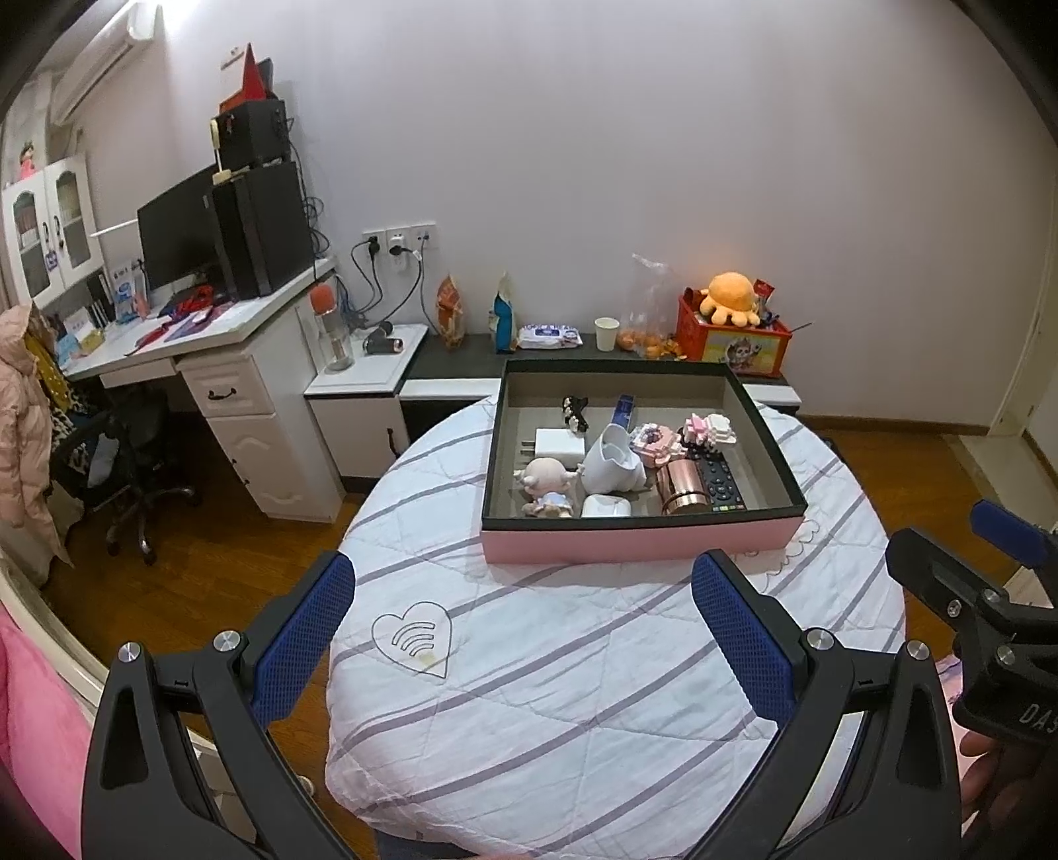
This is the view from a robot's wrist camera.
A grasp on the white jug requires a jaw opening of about 6 centimetres.
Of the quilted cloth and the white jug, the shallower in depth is the quilted cloth.
